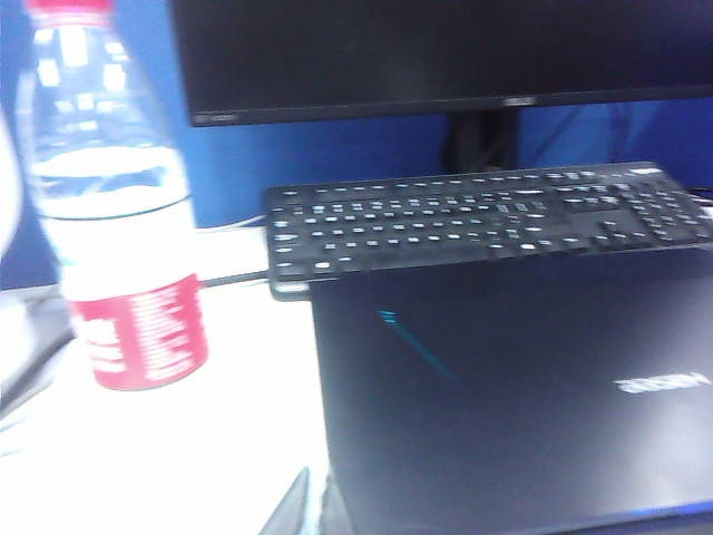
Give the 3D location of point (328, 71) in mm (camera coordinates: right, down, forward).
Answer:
(-33, -171, 441)

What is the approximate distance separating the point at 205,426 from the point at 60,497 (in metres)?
0.07

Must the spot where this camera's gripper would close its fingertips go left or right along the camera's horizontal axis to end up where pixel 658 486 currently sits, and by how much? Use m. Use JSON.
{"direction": "right", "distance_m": 0.129}

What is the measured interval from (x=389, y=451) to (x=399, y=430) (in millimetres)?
14

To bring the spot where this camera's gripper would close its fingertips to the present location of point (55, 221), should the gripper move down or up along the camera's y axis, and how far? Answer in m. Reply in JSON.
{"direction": "up", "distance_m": 0.059}

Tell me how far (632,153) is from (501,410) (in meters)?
0.63

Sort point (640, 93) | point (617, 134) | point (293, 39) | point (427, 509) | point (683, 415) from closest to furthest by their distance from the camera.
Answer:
1. point (427, 509)
2. point (683, 415)
3. point (293, 39)
4. point (640, 93)
5. point (617, 134)

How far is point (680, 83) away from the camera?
53.1 centimetres

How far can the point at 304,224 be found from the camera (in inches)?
18.57

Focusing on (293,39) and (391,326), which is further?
(293,39)

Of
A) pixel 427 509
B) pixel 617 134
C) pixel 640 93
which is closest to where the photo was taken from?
pixel 427 509

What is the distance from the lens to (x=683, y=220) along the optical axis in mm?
500

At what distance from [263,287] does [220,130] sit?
22.4cm

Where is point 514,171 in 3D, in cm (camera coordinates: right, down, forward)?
(16.1, -10.6, 55.0)

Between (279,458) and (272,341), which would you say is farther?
(272,341)

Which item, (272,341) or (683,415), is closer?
(683,415)

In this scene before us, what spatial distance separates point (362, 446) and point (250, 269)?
0.28 meters

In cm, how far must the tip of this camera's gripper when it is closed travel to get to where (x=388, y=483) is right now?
12.8

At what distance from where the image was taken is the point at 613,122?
2.329 ft

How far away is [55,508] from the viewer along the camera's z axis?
229mm

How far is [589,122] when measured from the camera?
70.1 cm

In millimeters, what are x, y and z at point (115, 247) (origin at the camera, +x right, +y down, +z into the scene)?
(-112, -9, 228)

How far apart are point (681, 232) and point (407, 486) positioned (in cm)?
41.5

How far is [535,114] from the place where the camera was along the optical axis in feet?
2.21

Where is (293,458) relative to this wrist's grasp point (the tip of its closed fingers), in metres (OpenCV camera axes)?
(-0.026, 0.055, 0.154)

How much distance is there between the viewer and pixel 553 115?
681 mm

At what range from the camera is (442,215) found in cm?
48.9
